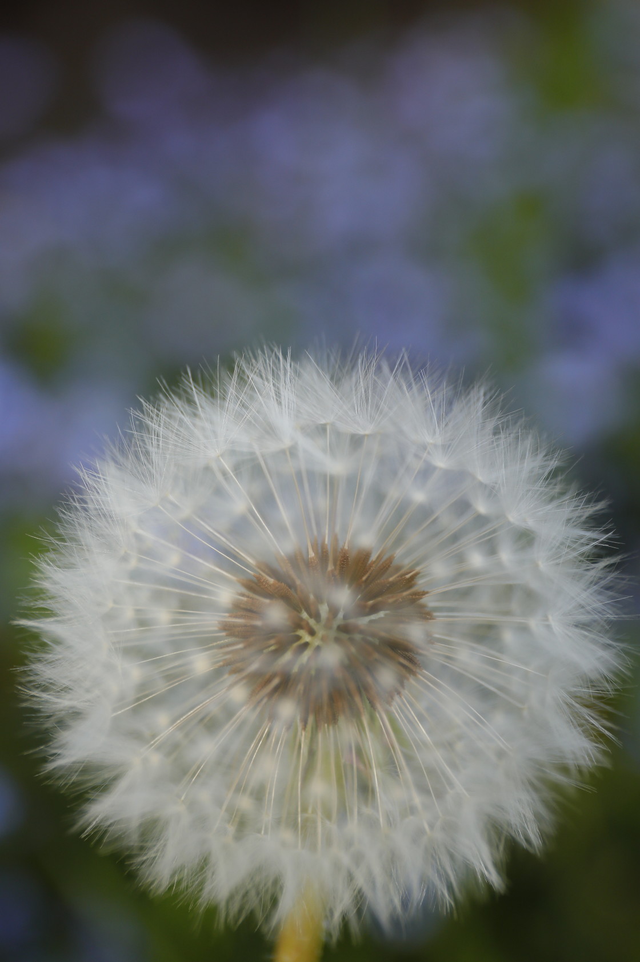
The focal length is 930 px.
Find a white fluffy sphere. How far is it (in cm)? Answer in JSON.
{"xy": [324, 639], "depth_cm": 7.0}
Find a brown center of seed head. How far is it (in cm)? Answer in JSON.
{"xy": [326, 632], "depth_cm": 7.0}
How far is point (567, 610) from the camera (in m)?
0.072
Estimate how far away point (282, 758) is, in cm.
7.1
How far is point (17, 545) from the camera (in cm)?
9.3
